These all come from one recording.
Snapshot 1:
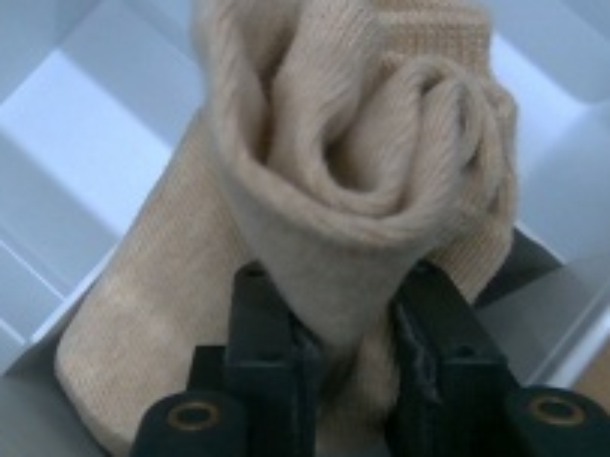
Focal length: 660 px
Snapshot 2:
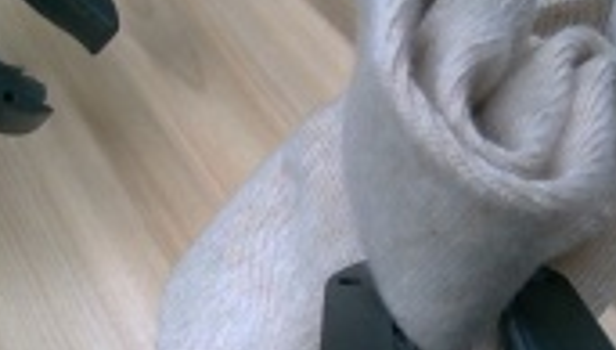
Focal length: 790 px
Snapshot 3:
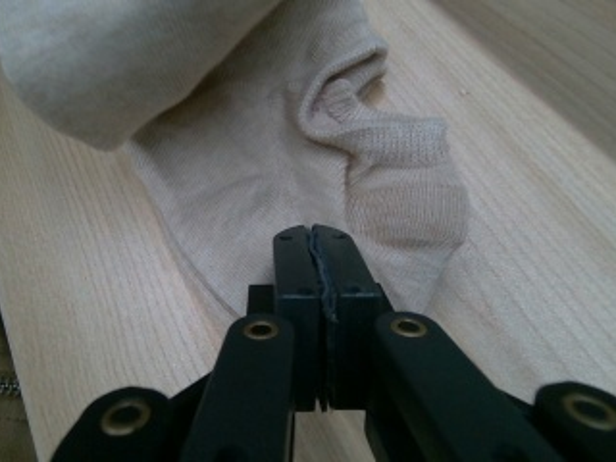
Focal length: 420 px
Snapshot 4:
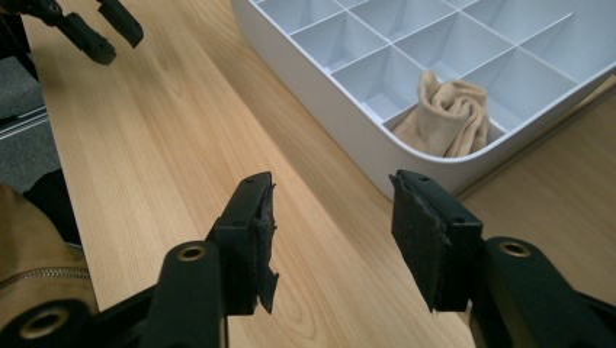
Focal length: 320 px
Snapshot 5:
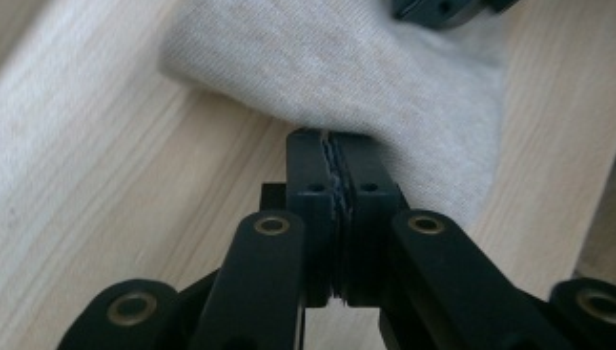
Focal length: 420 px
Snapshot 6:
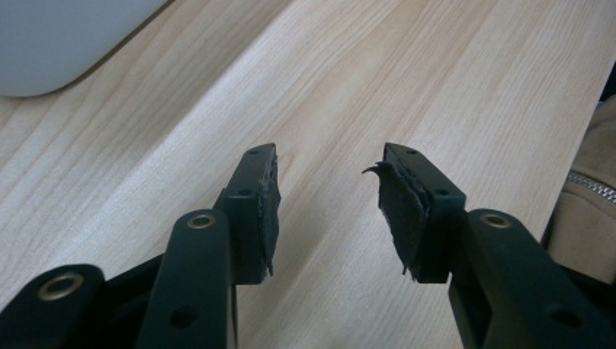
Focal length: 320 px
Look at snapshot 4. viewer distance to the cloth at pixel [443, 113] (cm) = 20
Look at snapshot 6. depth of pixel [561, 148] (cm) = 17
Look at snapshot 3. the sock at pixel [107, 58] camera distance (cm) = 10
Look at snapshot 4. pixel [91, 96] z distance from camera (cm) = 33
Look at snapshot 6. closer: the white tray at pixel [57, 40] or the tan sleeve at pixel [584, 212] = white tray
